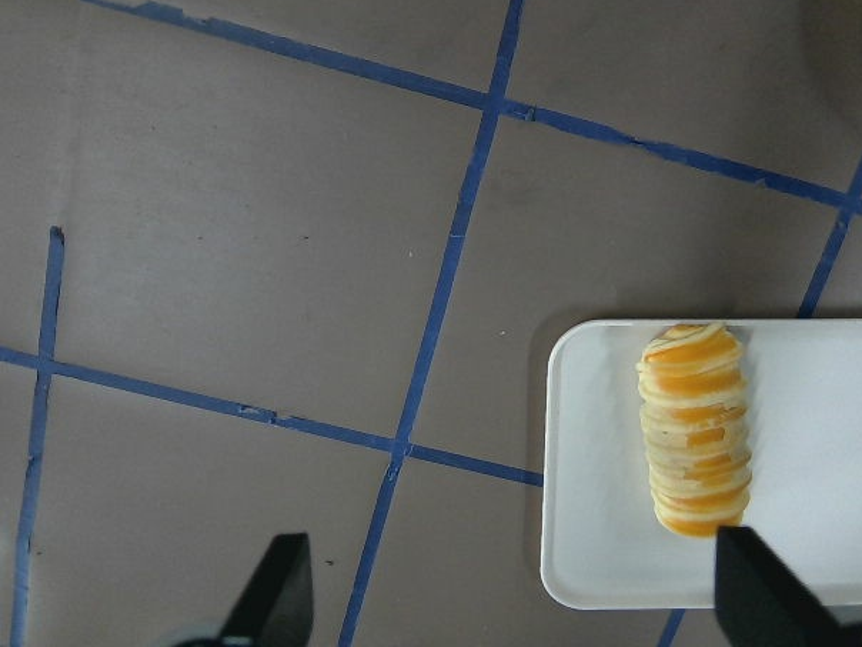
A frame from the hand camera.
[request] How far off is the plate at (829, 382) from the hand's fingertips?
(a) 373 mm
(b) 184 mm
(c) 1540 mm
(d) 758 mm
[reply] a
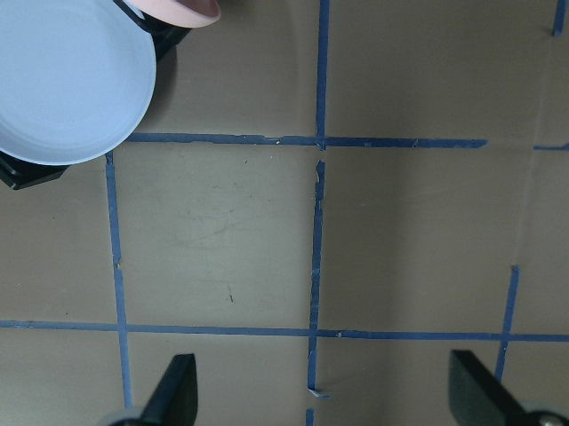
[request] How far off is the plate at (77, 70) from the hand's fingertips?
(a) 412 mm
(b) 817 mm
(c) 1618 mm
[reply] a
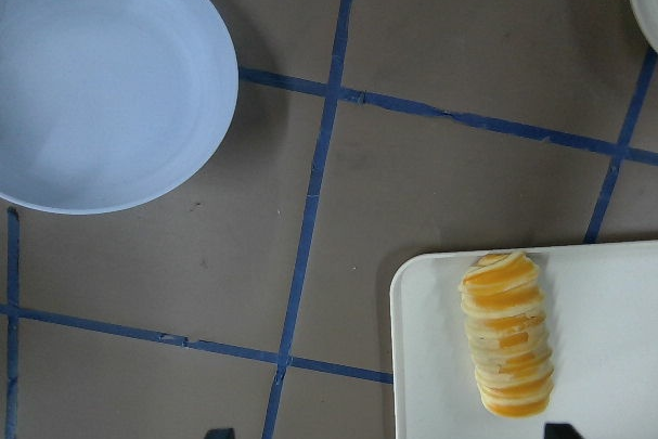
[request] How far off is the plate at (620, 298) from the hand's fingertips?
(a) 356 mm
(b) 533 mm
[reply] a
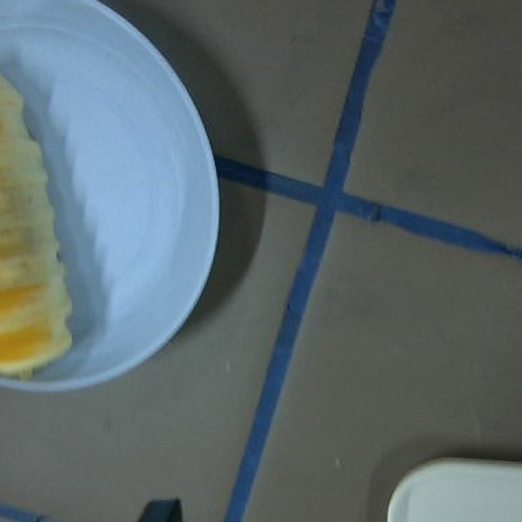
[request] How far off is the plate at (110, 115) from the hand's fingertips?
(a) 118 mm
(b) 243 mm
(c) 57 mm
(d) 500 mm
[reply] b
